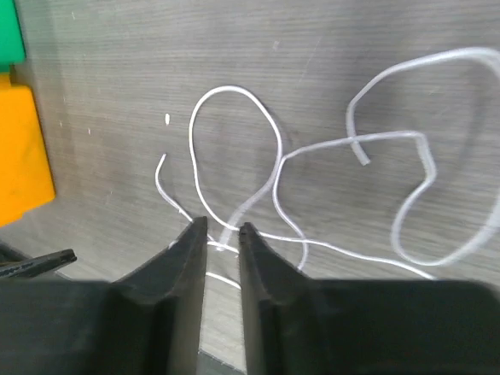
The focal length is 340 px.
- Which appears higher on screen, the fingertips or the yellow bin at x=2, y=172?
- The yellow bin at x=2, y=172 is higher in the shot.
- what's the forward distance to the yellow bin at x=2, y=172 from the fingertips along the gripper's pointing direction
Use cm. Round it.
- 9 cm or so.
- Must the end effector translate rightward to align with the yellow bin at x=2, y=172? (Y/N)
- N.
